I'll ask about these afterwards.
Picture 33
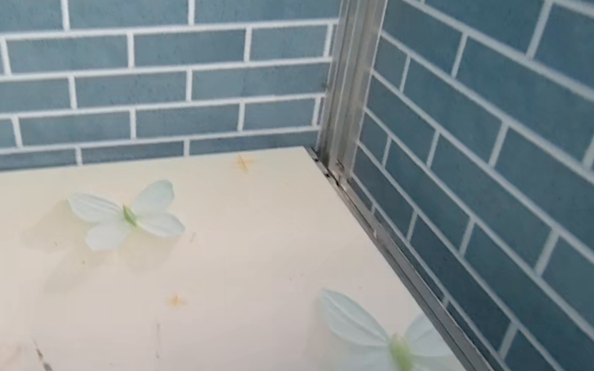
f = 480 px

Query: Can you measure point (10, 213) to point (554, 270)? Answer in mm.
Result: Roughly 430 mm.
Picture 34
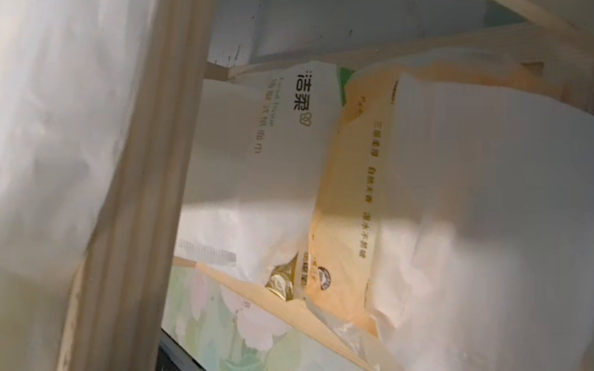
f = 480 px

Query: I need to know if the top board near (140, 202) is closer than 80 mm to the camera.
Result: no
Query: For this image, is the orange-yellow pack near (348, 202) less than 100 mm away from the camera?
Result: no
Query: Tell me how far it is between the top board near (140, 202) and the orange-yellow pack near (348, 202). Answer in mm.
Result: ~133 mm
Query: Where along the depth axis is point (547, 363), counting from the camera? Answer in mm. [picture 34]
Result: About 222 mm.
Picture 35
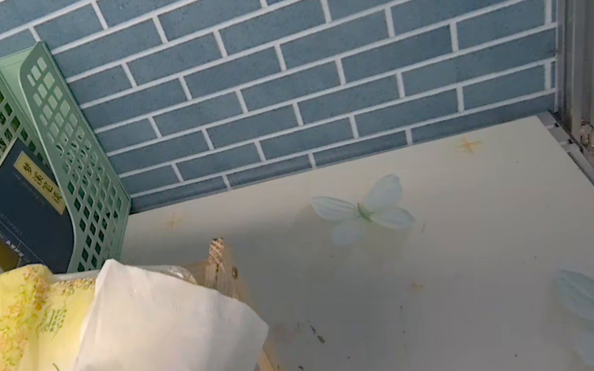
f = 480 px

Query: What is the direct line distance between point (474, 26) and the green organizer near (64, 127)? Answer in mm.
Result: My estimate is 496 mm.
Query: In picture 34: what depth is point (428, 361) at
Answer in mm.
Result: 207 mm from the camera.
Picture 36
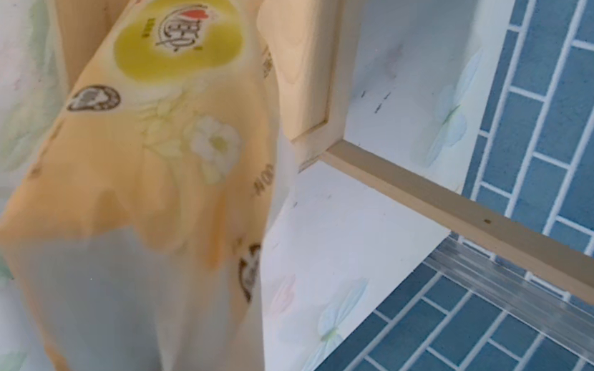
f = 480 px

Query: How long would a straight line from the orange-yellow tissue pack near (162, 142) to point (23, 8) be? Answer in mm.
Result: It's about 110 mm.
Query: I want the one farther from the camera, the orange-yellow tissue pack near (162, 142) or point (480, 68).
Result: Point (480, 68) is further.
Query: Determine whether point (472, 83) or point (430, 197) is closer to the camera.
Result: It's point (430, 197).
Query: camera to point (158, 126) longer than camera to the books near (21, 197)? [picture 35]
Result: yes
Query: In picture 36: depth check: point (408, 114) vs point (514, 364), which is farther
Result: Point (514, 364) is further away.
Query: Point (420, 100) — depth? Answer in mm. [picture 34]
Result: Point (420, 100) sits about 210 mm away.
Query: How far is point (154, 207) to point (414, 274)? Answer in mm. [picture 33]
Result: Straight line: 257 mm.
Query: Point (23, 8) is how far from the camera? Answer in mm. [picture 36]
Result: 152 mm from the camera.
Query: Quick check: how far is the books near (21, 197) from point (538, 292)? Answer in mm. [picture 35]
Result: Roughly 538 mm.
